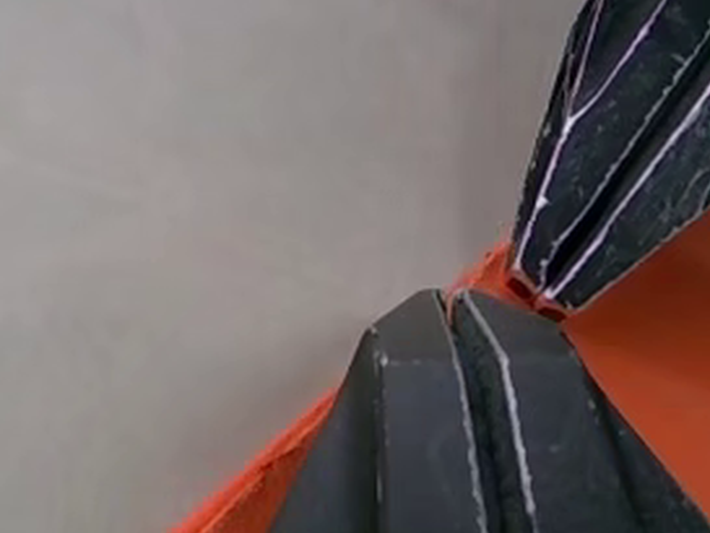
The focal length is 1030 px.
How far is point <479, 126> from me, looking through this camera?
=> I'd say 0.15 meters.
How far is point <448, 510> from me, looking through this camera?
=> I'd say 0.06 meters.
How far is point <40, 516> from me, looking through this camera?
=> I'd say 0.09 meters.
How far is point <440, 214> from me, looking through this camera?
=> I'd say 0.13 meters.
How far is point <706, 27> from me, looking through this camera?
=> I'd say 0.11 meters.
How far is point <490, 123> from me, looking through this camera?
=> I'd say 0.15 meters.
